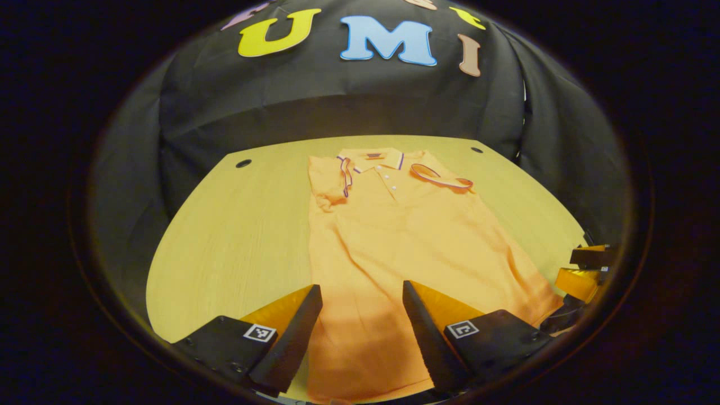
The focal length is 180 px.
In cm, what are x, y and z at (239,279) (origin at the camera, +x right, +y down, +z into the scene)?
(-17.3, 11.9, 19.5)

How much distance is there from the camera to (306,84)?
18.75 inches

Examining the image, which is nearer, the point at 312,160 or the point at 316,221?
the point at 316,221

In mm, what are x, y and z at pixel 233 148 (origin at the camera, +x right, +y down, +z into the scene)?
(-534, -276, 580)

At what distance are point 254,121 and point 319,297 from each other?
2.332 ft

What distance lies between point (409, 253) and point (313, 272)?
13.2 centimetres

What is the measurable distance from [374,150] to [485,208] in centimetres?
35.5

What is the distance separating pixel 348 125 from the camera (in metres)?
0.616

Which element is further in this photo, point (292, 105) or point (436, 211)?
point (292, 105)

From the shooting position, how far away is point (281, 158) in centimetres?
50.2

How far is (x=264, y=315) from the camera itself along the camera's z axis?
80 millimetres

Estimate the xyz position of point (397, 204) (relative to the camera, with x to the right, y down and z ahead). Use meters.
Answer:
(0.067, -0.003, 0.319)

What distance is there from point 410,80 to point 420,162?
1.390ft

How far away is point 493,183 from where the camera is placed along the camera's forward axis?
0.398 meters

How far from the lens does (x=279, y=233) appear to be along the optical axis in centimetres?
27.0

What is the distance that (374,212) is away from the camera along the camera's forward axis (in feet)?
0.992

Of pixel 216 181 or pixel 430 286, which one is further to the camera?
pixel 216 181

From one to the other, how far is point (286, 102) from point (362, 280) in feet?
2.197

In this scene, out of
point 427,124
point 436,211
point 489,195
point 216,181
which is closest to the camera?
point 436,211

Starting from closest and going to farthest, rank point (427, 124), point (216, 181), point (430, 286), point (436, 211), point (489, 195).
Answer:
point (430, 286)
point (436, 211)
point (489, 195)
point (216, 181)
point (427, 124)

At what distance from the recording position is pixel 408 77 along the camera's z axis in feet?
1.657

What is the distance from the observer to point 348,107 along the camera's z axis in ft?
1.864

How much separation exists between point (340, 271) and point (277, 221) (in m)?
0.156
